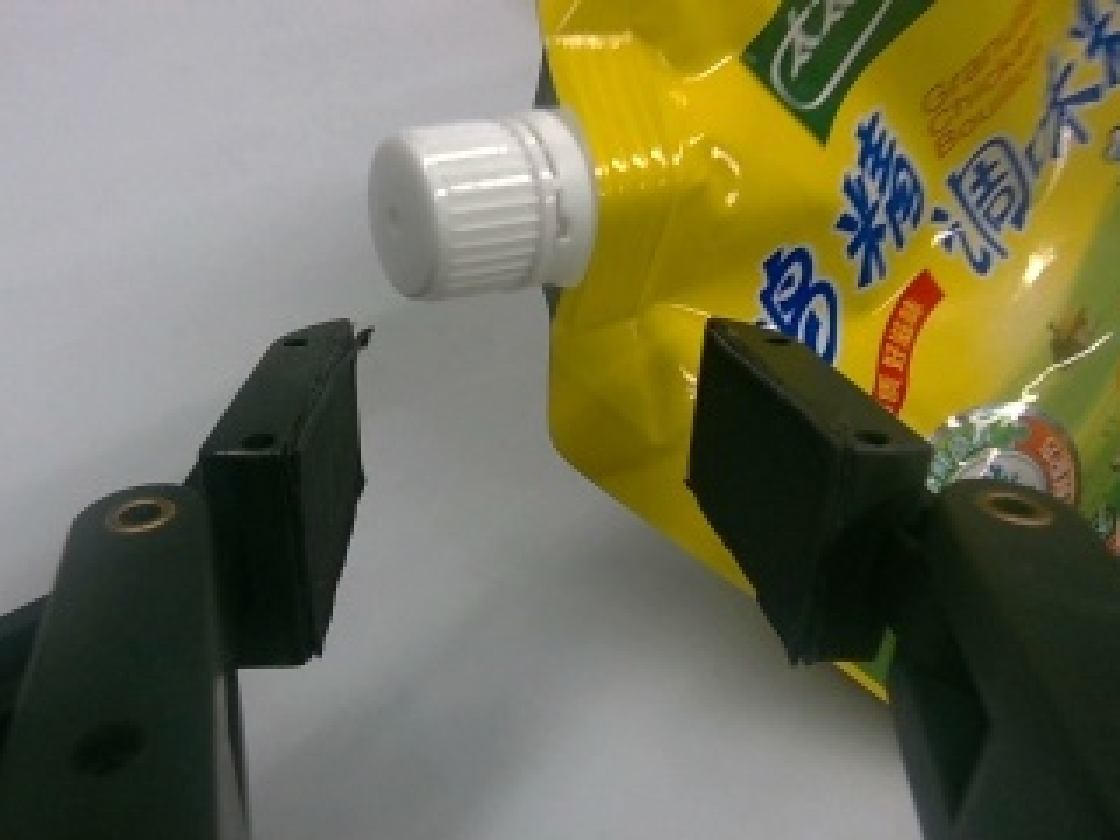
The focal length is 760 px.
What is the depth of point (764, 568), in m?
0.089
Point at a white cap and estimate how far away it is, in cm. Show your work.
Location: (481, 201)
Endpoints: (373, 216), (592, 193)
Apparent size = sqrt((592 - 373)^2 + (216 - 193)^2) = 220 px
Real size ≈ 2.5 cm
Distance = focal length * real size / apparent size = 760 * 2.5 / 220 = 8.6 cm
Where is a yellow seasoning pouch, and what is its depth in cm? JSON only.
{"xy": [908, 176], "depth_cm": 11.8}
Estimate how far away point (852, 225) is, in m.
0.110
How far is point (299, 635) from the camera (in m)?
0.082
